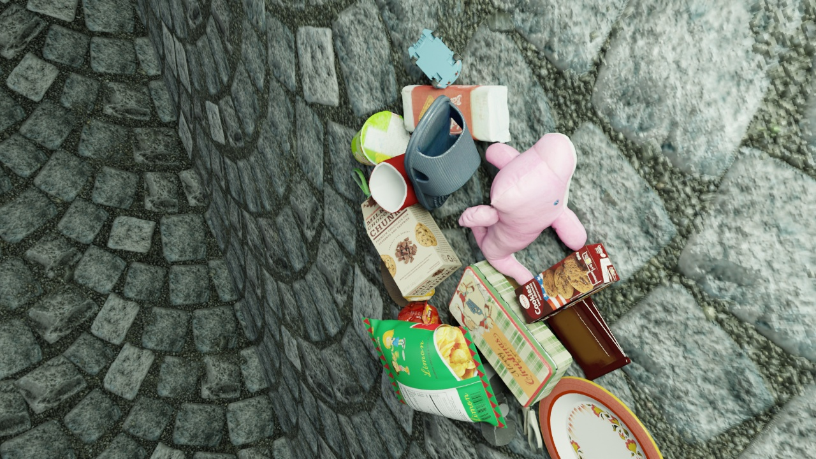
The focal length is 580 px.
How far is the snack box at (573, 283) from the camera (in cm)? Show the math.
Opposite edges: (521, 306), (608, 258)
Physical size ≈ 13.1 cm
Size in pixels = sqrt((608 - 521)^2 + (306 - 258)^2) = 99 px
Distance from the camera = focal length * physical size / size in pixels = 580 * 13.1 / 99 = 76.7 cm
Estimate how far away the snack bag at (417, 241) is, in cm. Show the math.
Opposite edges: (371, 197), (426, 294)
Physical size ≈ 19.9 cm
Size in pixels = sqrt((426 - 371)^2 + (294 - 197)^2) = 112 px
Distance from the camera = focal length * physical size / size in pixels = 580 * 19.9 / 112 = 103.1 cm
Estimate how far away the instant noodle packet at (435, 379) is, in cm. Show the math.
Opposite edges: (364, 319), (506, 425)
Physical size ≈ 30.6 cm
Size in pixels = sqrt((506 - 364)^2 + (425 - 319)^2) = 177 px
Distance from the camera = focal length * physical size / size in pixels = 580 * 30.6 / 177 = 100.3 cm
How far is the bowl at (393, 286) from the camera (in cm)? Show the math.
Opposite edges: (380, 261), (408, 304)
Physical size ≈ 10.4 cm
Size in pixels = sqrt((408 - 380)^2 + (304 - 261)^2) = 51 px
Distance from the camera = focal length * physical size / size in pixels = 580 * 10.4 / 51 = 118.3 cm
